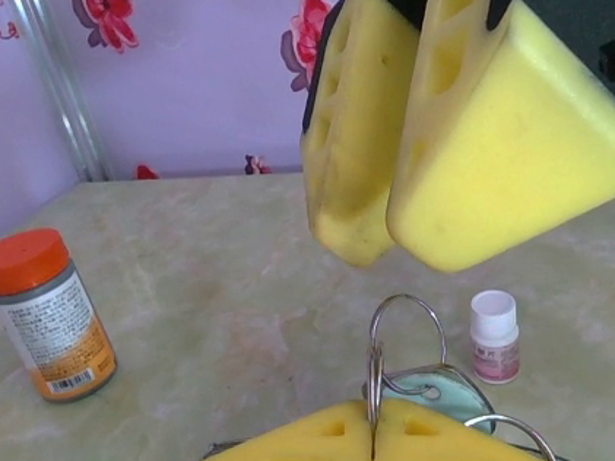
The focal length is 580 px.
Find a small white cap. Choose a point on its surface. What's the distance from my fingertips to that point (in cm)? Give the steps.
Where the fingertips would meet: at (373, 393), depth ≈ 9.5 cm
Small white cap: at (491, 305), depth ≈ 32.9 cm
Ahead = object depth - fingertip depth = 32.9 - 9.5 = 23.4 cm
Right of the fingertips ≈ 7.0 cm
Down from the fingertips ≈ 2.3 cm
Distance = √(ahead² + right² + down²) = √(23.4² + 7.0² + 2.3²) = 24.5 cm
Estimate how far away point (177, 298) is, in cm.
48.1
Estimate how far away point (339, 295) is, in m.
0.45
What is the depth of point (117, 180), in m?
0.83
